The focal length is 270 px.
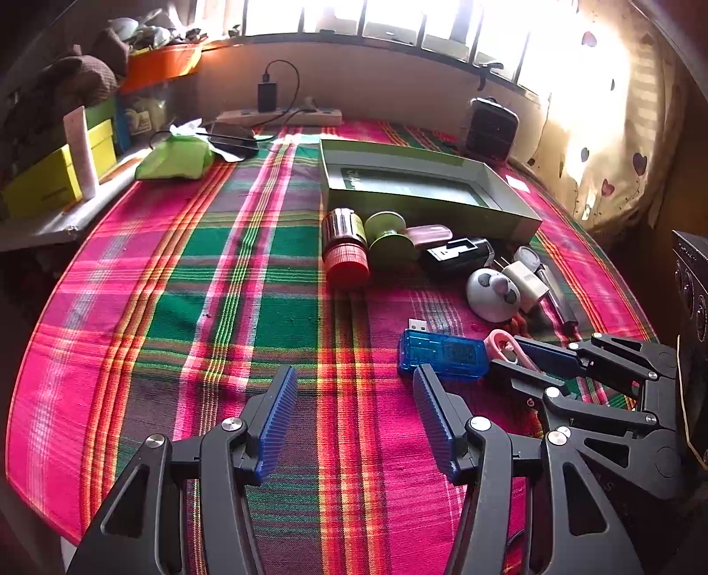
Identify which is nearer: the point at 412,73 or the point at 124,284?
the point at 124,284

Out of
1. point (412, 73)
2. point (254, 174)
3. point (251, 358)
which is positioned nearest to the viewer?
point (251, 358)

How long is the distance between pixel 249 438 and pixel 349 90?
69.5cm

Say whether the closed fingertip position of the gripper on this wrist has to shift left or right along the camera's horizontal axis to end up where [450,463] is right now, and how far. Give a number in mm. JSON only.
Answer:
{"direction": "right", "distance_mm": 28}

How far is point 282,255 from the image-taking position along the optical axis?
0.199 metres

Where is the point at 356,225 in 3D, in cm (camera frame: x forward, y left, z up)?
(18.6, -0.2, 5.2)

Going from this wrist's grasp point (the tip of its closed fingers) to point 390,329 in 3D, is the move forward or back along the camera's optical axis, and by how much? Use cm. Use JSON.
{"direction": "forward", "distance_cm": 3.8}

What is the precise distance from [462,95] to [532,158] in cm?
26.6

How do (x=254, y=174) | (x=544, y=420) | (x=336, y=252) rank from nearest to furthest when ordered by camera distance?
1. (x=544, y=420)
2. (x=336, y=252)
3. (x=254, y=174)

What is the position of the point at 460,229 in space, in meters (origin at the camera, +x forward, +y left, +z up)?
(0.247, -0.106, 0.070)

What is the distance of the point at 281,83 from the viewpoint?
1.567ft

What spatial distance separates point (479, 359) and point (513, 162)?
0.628 m

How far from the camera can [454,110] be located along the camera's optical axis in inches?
21.20

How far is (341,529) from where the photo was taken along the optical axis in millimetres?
91

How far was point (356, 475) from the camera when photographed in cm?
11.0

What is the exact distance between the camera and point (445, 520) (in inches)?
3.78

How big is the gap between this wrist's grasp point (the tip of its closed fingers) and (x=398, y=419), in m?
0.036

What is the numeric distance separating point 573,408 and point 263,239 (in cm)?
23.5

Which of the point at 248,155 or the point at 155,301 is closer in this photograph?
the point at 155,301

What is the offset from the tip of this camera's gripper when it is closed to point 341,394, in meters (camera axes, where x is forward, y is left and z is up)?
(0.007, 0.006, -0.014)

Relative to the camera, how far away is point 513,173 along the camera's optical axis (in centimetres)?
48.3

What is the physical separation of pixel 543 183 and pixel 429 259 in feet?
1.896

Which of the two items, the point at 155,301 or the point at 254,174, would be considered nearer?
the point at 155,301

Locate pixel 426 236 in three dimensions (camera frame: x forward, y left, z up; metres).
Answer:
(0.204, -0.058, 0.050)

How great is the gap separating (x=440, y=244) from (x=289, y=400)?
16.2cm

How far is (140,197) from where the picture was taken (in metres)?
0.238

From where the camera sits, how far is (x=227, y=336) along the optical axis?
0.490ft
